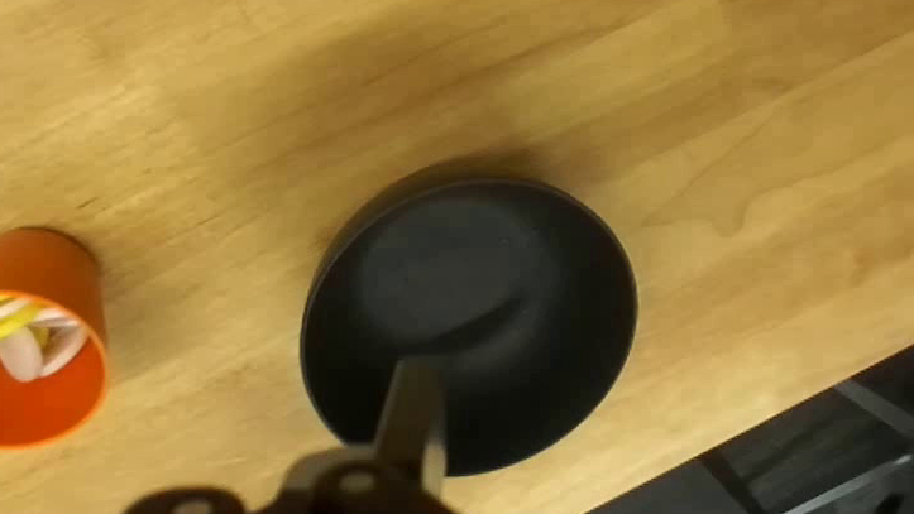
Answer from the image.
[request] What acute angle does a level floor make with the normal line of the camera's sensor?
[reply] 60 deg
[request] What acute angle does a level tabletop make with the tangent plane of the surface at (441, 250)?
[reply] 0 deg
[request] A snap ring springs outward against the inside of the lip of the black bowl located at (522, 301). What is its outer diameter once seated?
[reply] 16.0 centimeters
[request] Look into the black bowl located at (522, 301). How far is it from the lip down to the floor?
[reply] 6.0 centimeters
